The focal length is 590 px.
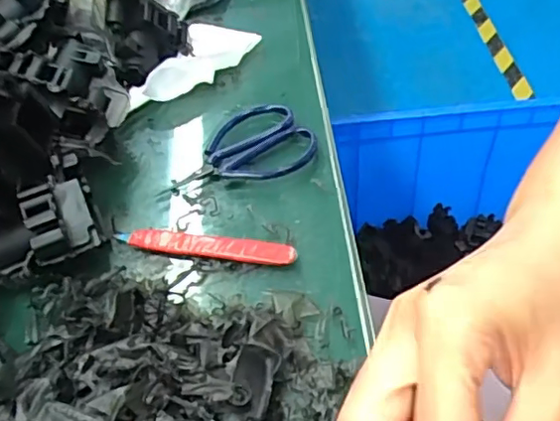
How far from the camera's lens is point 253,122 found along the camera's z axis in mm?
453

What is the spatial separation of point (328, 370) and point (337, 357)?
0.01m

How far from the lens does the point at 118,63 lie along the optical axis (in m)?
0.47

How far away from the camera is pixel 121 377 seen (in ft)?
0.94

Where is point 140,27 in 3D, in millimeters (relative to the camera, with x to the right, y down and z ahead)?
(-113, -148, 478)

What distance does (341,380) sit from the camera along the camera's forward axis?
0.31 metres

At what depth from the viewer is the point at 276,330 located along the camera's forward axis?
30.6 cm

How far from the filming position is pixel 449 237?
125.4 cm

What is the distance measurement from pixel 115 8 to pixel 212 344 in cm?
30.7

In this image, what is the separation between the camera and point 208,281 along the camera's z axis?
14.10 inches

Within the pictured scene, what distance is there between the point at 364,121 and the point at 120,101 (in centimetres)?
72.5

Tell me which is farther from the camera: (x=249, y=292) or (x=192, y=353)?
(x=249, y=292)

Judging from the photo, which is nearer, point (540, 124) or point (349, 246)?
point (349, 246)

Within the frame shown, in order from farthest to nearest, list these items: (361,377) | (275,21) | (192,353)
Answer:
(275,21) → (192,353) → (361,377)

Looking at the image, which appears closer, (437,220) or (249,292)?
(249,292)

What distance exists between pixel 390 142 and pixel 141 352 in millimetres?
912

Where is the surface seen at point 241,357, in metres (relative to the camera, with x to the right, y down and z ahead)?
(-0.019, 0.075, 0.298)

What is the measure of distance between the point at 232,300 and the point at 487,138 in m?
0.92

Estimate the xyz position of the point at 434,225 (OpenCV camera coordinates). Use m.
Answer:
(0.341, 0.034, 1.303)

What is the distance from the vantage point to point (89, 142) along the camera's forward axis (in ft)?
1.31

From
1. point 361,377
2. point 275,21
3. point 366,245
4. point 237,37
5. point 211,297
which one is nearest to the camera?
point 361,377

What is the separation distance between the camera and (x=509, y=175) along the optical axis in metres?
1.21

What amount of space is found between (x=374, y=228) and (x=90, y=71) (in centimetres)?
96.2
